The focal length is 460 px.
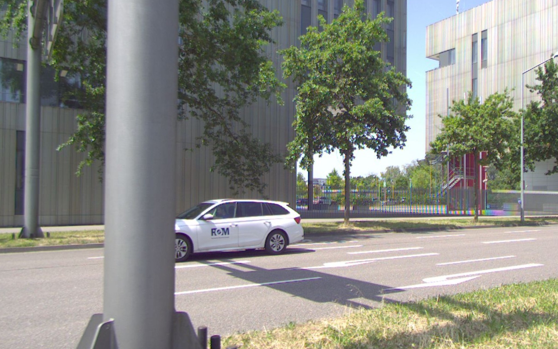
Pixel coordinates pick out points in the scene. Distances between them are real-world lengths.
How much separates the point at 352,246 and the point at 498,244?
4301 mm

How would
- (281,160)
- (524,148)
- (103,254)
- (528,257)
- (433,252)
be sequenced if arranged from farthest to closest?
(524,148), (281,160), (103,254), (433,252), (528,257)

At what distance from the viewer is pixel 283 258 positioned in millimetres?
10401

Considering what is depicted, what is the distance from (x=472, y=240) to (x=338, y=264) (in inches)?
281

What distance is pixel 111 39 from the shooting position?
2.59 meters

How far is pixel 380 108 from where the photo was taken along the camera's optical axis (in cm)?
1955

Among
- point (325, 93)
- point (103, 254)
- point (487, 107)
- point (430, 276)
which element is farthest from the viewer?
point (487, 107)

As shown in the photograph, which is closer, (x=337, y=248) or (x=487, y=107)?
(x=337, y=248)

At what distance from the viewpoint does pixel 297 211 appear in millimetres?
12585

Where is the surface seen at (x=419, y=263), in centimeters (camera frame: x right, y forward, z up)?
(297, 942, -179)

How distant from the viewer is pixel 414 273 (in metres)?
8.03

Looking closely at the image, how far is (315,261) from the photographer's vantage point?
9916 millimetres

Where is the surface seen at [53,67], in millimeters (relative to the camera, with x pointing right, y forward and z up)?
(-10459, 22021, 4772)

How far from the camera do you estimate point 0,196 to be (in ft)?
68.2

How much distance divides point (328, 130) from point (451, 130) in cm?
775

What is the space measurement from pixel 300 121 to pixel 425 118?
41190mm

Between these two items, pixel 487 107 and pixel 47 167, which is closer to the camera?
pixel 47 167

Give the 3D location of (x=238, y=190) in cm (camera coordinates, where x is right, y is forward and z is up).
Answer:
(-229, 2662, -89)

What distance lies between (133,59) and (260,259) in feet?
26.9

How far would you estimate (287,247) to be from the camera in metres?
12.8

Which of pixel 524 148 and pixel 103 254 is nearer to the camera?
pixel 103 254

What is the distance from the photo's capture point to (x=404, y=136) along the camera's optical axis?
923 inches

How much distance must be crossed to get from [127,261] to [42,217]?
44.2 feet
